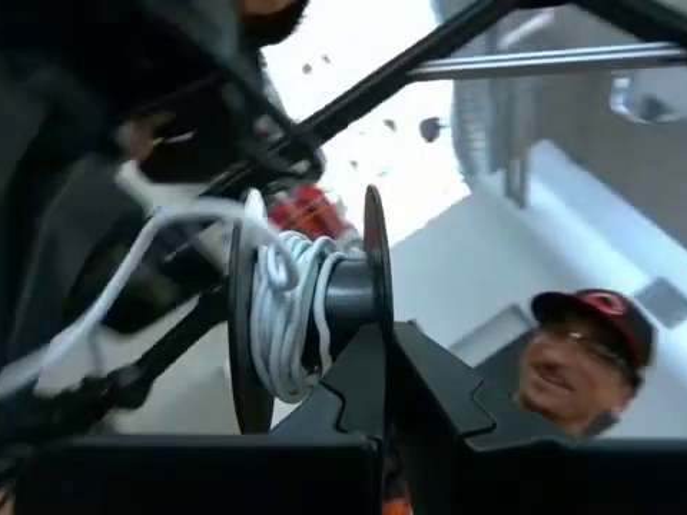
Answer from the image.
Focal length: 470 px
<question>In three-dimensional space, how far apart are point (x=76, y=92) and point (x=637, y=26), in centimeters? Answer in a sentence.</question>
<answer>It's about 60.9 cm.</answer>
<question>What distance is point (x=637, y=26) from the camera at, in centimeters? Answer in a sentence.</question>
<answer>It's 52.7 cm away.</answer>
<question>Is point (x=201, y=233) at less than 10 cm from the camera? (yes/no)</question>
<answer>No.</answer>
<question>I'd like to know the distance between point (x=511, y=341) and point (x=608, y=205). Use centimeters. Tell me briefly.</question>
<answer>Around 119.1 cm, point to point.</answer>
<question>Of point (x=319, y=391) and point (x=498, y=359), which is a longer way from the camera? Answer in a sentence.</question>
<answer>My answer is point (x=498, y=359).</answer>
